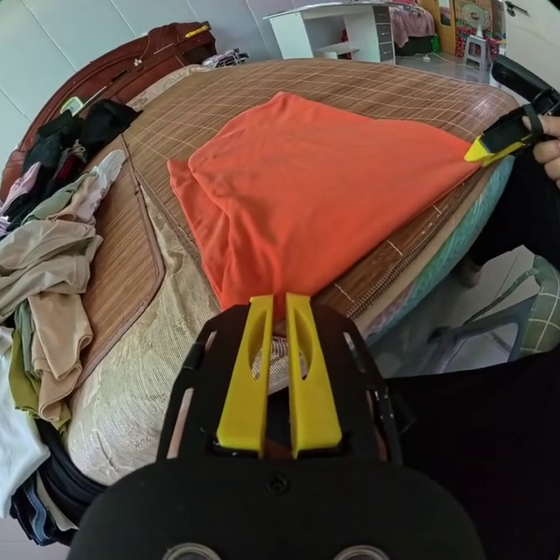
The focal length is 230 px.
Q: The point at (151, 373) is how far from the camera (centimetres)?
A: Approx. 21.3 centimetres
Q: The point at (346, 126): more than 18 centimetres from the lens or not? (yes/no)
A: Yes
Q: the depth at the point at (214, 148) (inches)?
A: Approx. 17.7 inches
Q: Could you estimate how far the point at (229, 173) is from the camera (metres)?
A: Approx. 0.377 metres
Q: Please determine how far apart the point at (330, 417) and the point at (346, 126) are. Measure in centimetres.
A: Approx. 45.0 centimetres
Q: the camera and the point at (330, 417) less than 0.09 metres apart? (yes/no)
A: Yes
